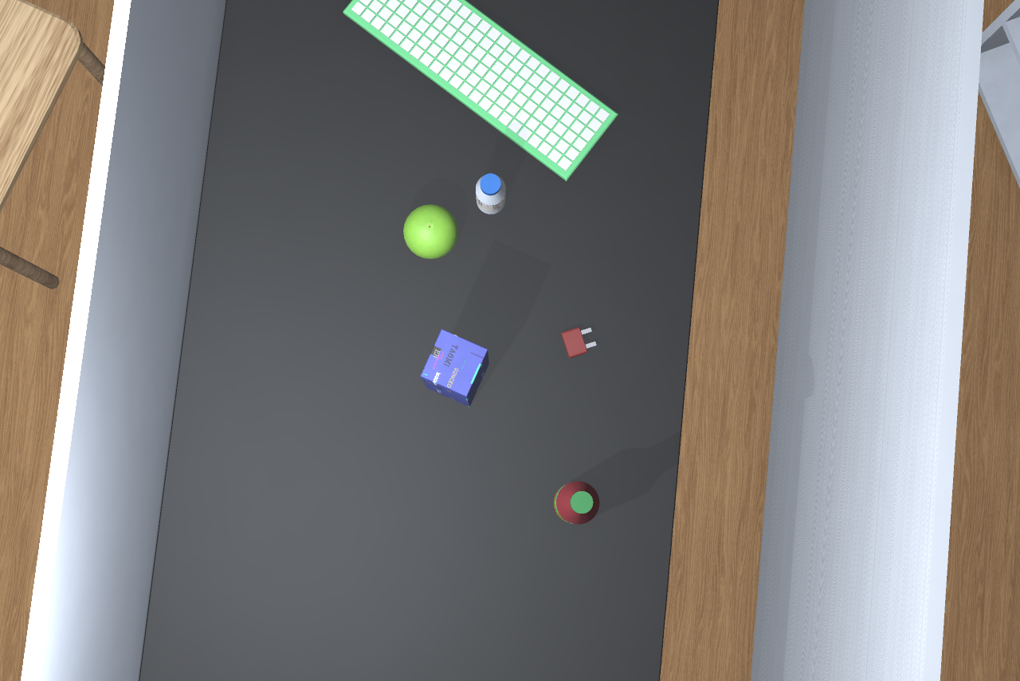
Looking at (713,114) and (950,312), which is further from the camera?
(713,114)

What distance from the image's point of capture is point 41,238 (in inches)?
113.54

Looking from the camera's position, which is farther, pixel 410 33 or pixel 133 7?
pixel 410 33

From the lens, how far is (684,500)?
283.2cm

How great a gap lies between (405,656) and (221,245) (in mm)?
676

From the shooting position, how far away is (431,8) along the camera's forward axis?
7.296 ft

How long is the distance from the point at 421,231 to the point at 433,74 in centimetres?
26.3

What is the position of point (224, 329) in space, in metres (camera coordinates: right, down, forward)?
(-0.431, -0.016, 2.181)

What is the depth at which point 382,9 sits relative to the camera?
7.293ft

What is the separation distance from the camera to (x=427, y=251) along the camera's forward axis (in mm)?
2137

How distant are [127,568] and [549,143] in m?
0.876

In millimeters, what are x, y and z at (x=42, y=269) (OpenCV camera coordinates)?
(-900, -137, 2783)

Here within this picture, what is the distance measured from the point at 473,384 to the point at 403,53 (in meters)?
0.555

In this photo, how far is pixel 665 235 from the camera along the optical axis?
2202 millimetres

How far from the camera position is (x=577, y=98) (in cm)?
221.2

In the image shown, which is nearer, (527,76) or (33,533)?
(527,76)

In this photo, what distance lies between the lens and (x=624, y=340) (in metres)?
2.183

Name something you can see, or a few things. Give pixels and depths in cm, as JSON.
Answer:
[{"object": "keyboard", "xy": [492, 76], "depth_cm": 221.2}, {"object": "plug", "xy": [576, 341], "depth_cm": 216.9}]
